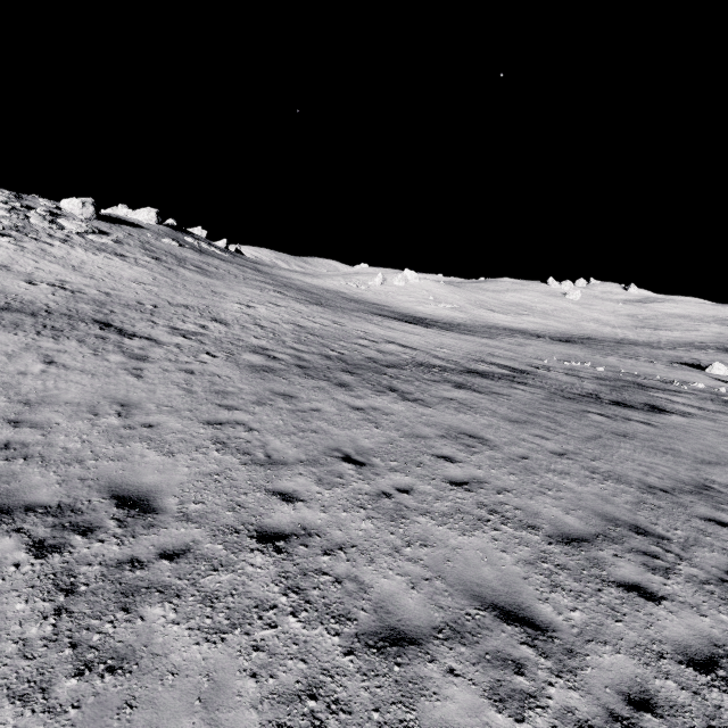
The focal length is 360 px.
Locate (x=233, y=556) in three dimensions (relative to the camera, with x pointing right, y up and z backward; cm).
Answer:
(-181, -268, -505)

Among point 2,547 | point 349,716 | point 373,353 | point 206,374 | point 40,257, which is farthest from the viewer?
point 40,257

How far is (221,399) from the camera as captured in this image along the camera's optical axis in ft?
33.4

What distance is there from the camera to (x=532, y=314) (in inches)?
2677

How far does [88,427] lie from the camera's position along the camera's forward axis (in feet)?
25.4

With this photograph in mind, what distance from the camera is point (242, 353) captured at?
48.7 feet

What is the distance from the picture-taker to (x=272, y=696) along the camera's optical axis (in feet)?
11.5

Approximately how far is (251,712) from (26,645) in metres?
2.37

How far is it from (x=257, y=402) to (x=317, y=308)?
2102 centimetres

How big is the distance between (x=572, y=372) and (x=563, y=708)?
72.4 feet

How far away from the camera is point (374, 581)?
197 inches

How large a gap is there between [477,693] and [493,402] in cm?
1091

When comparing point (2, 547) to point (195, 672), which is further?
point (2, 547)

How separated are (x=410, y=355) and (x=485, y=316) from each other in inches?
1694

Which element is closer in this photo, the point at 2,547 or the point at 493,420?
the point at 2,547

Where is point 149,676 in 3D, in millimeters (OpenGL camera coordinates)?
(-2078, -3026, -3527)

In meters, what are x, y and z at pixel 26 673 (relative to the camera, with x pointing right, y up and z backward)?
(-3.14, -2.89, -3.39)

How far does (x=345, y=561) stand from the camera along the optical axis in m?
5.28

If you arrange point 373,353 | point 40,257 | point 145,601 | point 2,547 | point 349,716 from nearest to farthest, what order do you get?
point 349,716, point 145,601, point 2,547, point 373,353, point 40,257

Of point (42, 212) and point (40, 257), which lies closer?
point (40, 257)

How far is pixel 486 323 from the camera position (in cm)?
5169

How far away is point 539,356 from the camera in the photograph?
88.8 feet

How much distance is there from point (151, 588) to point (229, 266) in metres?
45.6
